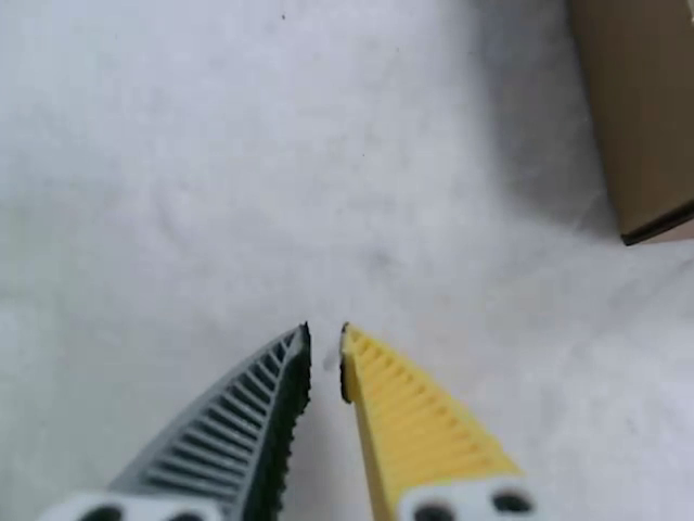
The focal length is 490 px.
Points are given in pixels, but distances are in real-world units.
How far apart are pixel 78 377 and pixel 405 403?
0.381 feet

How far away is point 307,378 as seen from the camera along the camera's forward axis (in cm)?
12.5

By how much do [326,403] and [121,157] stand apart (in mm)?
116

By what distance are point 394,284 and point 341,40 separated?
0.10 metres

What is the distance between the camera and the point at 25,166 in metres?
0.18

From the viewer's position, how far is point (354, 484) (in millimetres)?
148

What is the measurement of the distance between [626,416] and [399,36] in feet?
0.50

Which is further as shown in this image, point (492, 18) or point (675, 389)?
point (492, 18)

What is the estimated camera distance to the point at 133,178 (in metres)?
0.18

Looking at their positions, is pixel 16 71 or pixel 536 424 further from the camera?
pixel 16 71

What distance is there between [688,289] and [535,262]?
0.05 m

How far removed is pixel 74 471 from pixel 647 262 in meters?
0.20

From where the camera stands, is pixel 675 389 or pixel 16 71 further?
pixel 16 71

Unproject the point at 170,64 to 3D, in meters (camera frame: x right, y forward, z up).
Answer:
(-0.067, 0.189, 0.076)

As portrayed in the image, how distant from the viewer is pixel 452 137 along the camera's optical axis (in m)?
0.18

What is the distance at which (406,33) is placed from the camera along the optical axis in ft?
0.62

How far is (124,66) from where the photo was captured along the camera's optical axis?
19.0 centimetres

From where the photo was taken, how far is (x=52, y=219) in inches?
6.94

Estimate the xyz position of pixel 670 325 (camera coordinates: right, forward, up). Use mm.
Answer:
(104, 158, -20)

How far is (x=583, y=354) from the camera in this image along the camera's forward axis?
0.515 feet

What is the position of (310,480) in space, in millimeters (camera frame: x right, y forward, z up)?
(-11, 149, -66)
